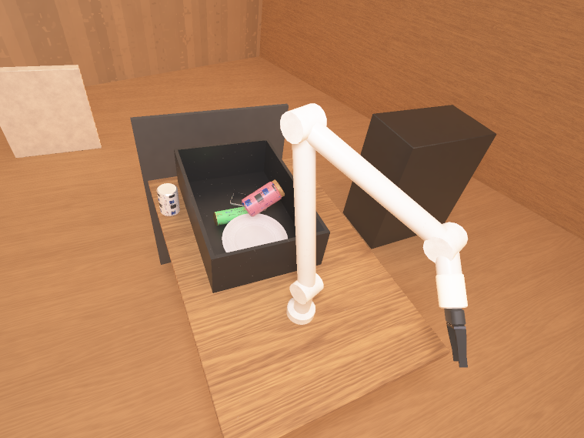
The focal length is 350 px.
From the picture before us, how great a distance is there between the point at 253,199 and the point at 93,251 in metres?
1.409

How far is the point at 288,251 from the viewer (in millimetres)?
1161

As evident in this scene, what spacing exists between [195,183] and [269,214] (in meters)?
0.361

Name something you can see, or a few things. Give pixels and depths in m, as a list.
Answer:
- can (228, 215): 1.352 m
- jar (262, 198): 1.295 m

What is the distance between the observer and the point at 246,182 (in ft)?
5.219

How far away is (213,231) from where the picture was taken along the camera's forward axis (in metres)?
1.348

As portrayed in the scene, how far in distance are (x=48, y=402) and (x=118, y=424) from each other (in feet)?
1.087

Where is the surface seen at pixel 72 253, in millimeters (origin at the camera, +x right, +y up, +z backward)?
(-1314, -208, -2143)

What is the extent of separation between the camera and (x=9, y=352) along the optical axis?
169.1 centimetres

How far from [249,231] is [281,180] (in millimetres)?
278

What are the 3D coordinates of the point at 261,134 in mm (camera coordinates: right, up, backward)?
(-158, 437, -1836)

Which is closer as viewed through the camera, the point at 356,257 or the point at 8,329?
the point at 356,257

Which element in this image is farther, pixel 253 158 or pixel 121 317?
pixel 121 317

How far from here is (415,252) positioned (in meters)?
2.505

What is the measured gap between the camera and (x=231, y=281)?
1150mm

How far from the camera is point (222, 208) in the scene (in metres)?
1.447

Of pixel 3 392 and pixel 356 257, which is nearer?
pixel 356 257

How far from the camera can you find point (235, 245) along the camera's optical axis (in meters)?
1.270
